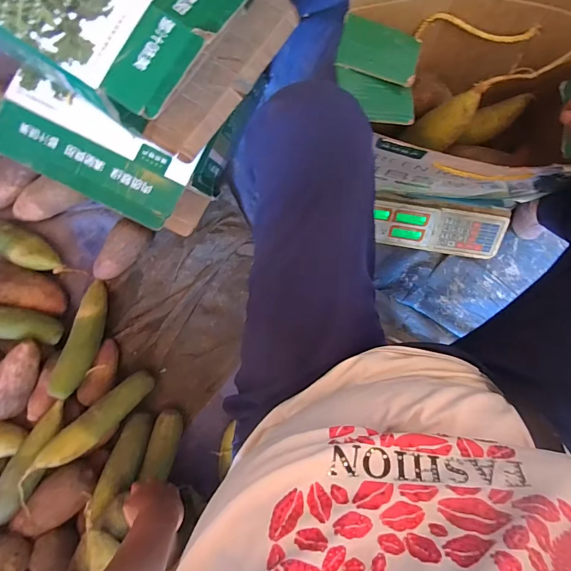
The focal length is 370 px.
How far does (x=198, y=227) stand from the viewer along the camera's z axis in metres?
0.771

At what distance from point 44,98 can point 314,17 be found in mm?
528

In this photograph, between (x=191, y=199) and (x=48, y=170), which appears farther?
(x=191, y=199)

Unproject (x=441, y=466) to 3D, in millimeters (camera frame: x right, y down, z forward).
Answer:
(101, 113, 241)

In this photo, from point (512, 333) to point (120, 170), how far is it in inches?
25.35

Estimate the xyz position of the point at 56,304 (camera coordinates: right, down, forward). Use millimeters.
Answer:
(-436, 31, 770)

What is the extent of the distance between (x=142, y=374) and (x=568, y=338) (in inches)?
28.11

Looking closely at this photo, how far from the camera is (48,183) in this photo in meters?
0.709

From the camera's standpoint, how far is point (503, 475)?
22.8 cm

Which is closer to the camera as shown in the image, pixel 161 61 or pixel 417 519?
pixel 417 519

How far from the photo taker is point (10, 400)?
70.5 cm

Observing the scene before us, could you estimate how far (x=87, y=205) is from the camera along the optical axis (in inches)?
31.34

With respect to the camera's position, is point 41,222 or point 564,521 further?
point 41,222

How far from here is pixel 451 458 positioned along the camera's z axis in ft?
0.802

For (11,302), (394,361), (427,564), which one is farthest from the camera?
(11,302)

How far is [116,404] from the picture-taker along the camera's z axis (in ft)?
2.379

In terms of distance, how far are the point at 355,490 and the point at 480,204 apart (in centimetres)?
58.4

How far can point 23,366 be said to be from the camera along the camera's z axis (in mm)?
696

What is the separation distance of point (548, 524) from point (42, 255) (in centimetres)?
82.8

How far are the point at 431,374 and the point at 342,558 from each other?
0.185 meters

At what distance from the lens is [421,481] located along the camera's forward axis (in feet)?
0.767

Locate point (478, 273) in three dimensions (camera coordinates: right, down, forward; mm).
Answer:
(395, -27, 726)

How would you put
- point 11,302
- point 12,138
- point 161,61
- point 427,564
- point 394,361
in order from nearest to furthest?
1. point 427,564
2. point 394,361
3. point 161,61
4. point 12,138
5. point 11,302
